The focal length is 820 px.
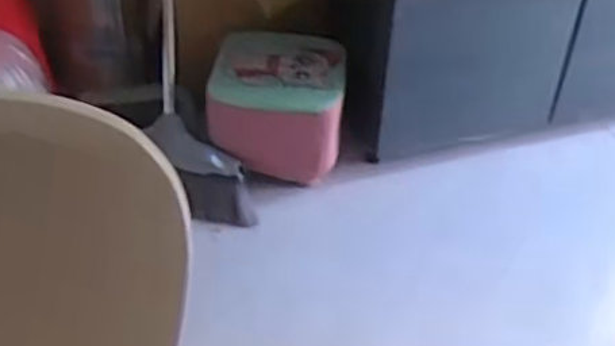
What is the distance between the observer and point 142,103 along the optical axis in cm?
169.6

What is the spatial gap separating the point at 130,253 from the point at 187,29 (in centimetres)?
134.9

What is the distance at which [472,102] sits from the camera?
1.804 metres

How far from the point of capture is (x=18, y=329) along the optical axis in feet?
1.710

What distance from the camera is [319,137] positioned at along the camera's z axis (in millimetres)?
1511

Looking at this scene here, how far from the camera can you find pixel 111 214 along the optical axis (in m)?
0.496

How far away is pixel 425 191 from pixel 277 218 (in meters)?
0.293

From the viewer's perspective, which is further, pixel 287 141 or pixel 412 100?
pixel 412 100

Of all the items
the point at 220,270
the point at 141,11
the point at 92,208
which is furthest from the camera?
the point at 141,11

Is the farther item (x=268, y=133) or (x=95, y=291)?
(x=268, y=133)

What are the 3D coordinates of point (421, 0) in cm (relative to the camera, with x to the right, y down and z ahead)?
(22.5, -34.1, 162.5)

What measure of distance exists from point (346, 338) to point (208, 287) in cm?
26.4

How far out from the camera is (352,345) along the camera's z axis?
145.5 centimetres

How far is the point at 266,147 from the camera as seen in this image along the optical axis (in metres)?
1.541

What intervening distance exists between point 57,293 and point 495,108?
57.10 inches

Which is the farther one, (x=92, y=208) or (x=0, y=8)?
(x=0, y=8)

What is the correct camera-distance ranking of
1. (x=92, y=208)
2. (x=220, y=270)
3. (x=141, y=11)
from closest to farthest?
1. (x=92, y=208)
2. (x=220, y=270)
3. (x=141, y=11)

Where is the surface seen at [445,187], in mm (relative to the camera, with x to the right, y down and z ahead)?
(269, 28, 1588)

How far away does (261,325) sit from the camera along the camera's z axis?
4.758ft

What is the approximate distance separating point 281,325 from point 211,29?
69.2 centimetres

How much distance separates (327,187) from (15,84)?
58.7 cm

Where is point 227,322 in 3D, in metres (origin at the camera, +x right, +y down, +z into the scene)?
(-0.141, 0.264, 1.440)

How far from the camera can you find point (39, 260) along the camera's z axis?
1.673ft
